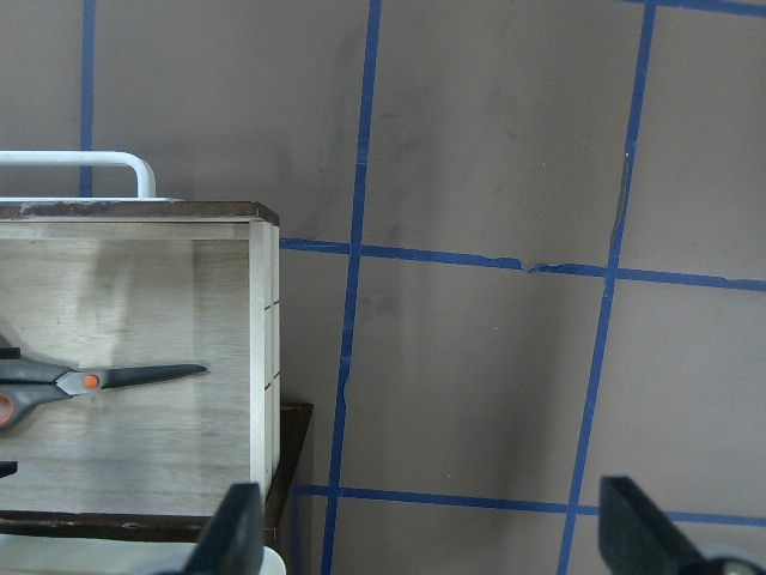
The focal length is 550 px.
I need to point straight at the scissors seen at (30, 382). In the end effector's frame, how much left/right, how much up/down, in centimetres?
left 26.7 centimetres, then down 3.1 centimetres

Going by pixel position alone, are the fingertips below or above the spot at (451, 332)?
below

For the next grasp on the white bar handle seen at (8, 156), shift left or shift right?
left

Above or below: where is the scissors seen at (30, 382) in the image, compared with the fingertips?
above

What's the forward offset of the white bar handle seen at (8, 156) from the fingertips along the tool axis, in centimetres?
21.4 centimetres

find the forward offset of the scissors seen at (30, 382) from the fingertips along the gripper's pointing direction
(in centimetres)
23.5 centimetres

